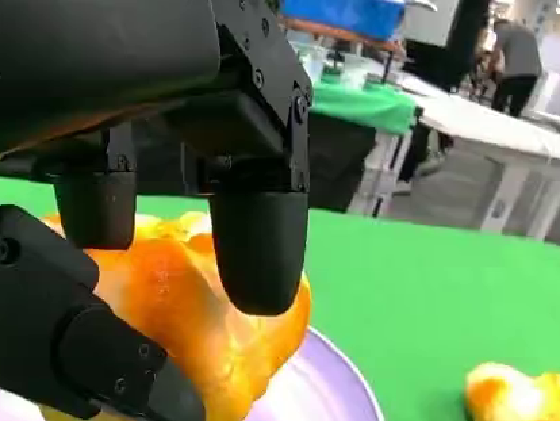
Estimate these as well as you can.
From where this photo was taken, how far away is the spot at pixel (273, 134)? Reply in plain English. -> Along the camera's viewing axis, the spot at pixel (273, 134) is 131 millimetres out.
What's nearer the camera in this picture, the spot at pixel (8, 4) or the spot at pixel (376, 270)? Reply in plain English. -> Between the spot at pixel (8, 4) and the spot at pixel (376, 270), the one that comes first in depth is the spot at pixel (8, 4).
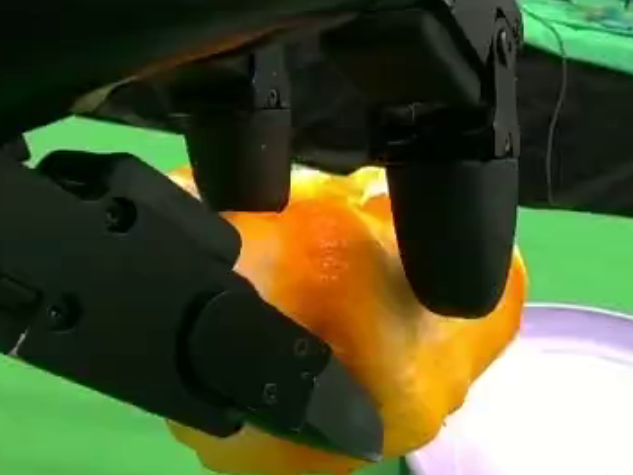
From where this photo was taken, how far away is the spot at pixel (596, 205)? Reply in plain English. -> Along the camera's viewing axis, the spot at pixel (596, 205) is 992 millimetres out.
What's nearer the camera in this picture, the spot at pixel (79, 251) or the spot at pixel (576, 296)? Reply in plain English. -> Between the spot at pixel (79, 251) and the spot at pixel (576, 296), the one that comes first in depth is the spot at pixel (79, 251).
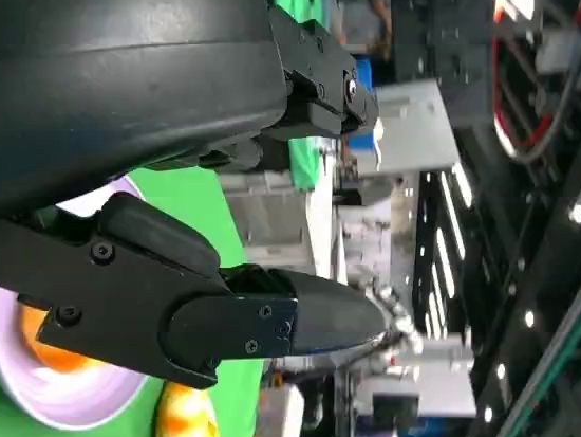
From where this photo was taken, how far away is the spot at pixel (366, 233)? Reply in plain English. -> Along the camera's viewing axis, the spot at pixel (366, 233) is 5232 millimetres out.
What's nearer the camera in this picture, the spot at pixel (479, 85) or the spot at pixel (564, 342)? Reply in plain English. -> Between the spot at pixel (479, 85) and the spot at pixel (564, 342), the one that comes first in depth is the spot at pixel (479, 85).
